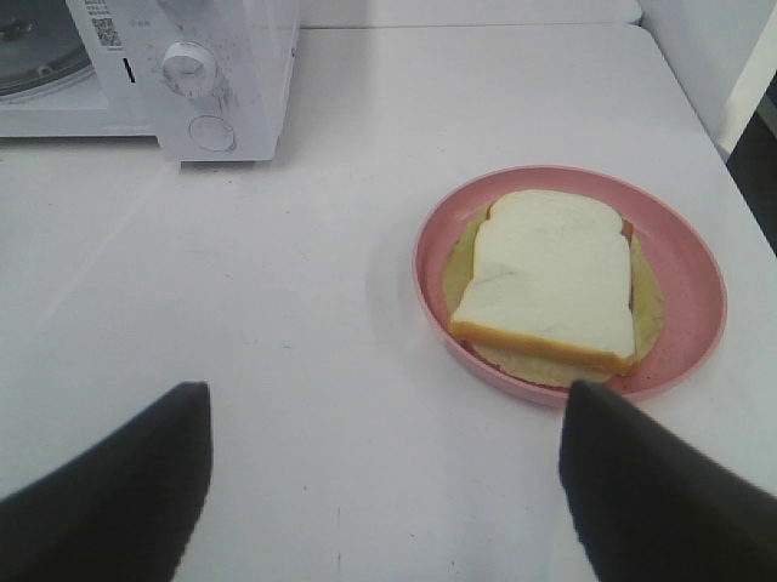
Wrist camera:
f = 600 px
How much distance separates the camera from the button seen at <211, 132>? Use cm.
Roughly 49.4 cm.
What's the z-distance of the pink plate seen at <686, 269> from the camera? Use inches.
That's 17.4 in.
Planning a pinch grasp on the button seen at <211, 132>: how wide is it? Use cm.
Approximately 3.5 cm.
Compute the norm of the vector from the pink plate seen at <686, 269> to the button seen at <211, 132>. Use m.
0.379 m or so.
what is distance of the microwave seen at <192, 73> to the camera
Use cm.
About 43.3 cm.
